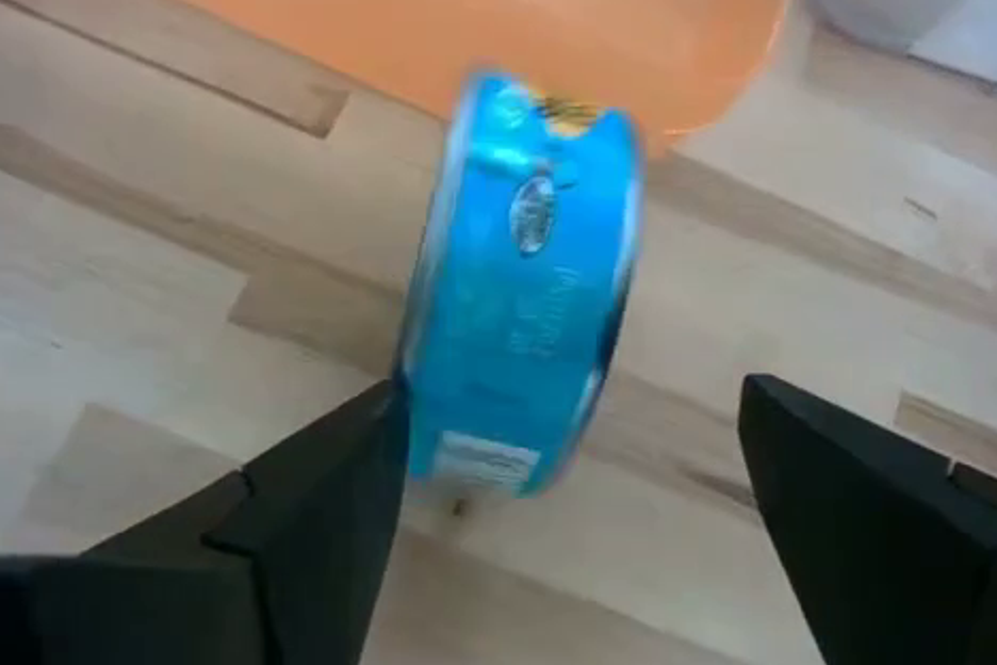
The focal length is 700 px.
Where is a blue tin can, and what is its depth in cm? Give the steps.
Pixel: (525, 282)
Endpoints: (413, 270), (621, 319)
Size in pixels = sqrt((621 - 413)^2 + (319 - 270)^2) = 214 px
Real size: about 3.2 cm
Depth = focal length * real size / size in pixels = 700 * 3.2 / 214 = 10.5 cm
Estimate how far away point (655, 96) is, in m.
0.22
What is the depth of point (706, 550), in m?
0.18
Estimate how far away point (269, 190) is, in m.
0.19
